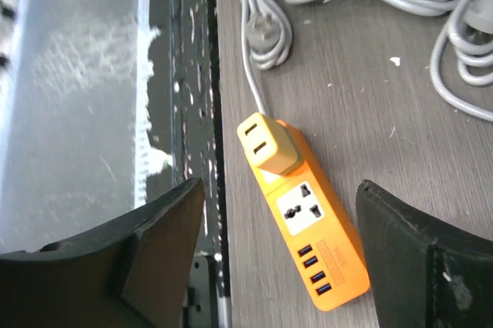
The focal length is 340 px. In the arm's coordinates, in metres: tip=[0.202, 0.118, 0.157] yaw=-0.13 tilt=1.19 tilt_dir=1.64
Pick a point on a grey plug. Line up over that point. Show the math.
Grey plug: at (264, 29)
Going straight down, the gripper lands at: (359, 209)
Offset right in the picture ≈ -0.075 m
Offset up in the picture ≈ 0.176 m
Picture right, in the arm's axes = (cos(yaw), sin(yaw)) = (cos(-0.13), sin(-0.13)) = (0.992, -0.130)
Picture up, in the arm's axes = (-sin(yaw), cos(yaw)) = (0.130, 0.992)
Move = offset right * picture right + offset up * picture up = -0.075 * (0.992, -0.130) + 0.176 * (0.130, 0.992) = (-0.052, 0.184) m
Target = tip + move = (0.202, 0.118) + (-0.052, 0.184) = (0.150, 0.302) m
Length of the move = sqrt((-0.052)^2 + 0.184^2) = 0.191 m
Lined up before the move (within 0.02 m)? 0.191 >= 0.02, so no
